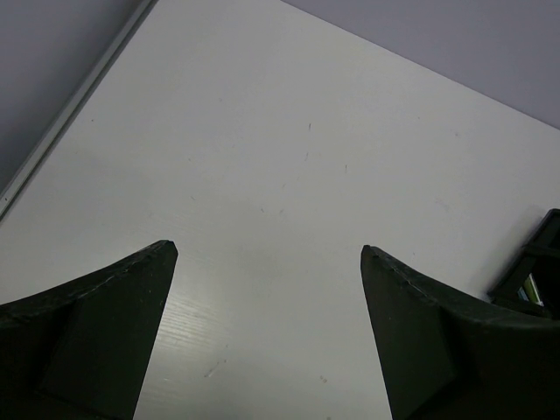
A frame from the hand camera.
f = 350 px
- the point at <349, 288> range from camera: 17.6 inches.
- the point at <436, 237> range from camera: 20.5 inches.
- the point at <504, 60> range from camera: 25.7 inches.
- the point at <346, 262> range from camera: 18.1 inches.
